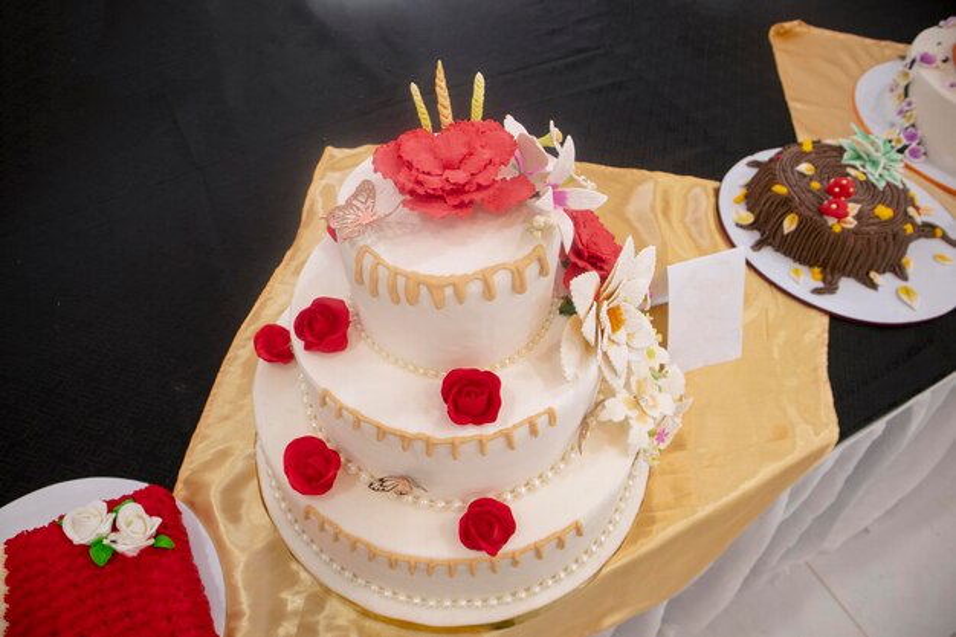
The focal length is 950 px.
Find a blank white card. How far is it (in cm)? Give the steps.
Location: (706, 309)
Opposite edges: (695, 368), (715, 254)
Span in the image = √((715 − 695)² + (368 − 254)²) = 116 px
True span ≈ 12.2 cm
Distance = focal length × true span ÷ span in the image = 950 × 12.2 ÷ 116 = 99.9 cm
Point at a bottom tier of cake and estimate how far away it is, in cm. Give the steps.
Location: (428, 541)
Opposite edges: (266, 504), (617, 547)
Span in the image = √((617 − 266)² + (547 − 504)²) = 354 px
True span ≈ 31.3 cm
Distance = focal length × true span ÷ span in the image = 950 × 31.3 ÷ 354 = 84.0 cm
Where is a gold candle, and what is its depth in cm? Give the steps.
Location: (443, 97)
Opposite edges: (439, 60), (446, 126)
Span in the image = √((446 − 439)² + (126 − 60)²) = 66 px
True span ≈ 5.2 cm
Distance = focal length × true span ÷ span in the image = 950 × 5.2 ÷ 66 = 74.8 cm
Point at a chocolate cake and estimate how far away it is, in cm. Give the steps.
Location: (834, 214)
Opposite edges: (747, 184), (955, 245)
Span in the image = √((955 − 747)² + (245 − 184)²) = 217 px
True span ≈ 26.5 cm
Distance = focal length × true span ÷ span in the image = 950 × 26.5 ÷ 217 = 116.0 cm
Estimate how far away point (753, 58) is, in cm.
156.8
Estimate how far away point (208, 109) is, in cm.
145.7
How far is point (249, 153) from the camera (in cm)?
139.2
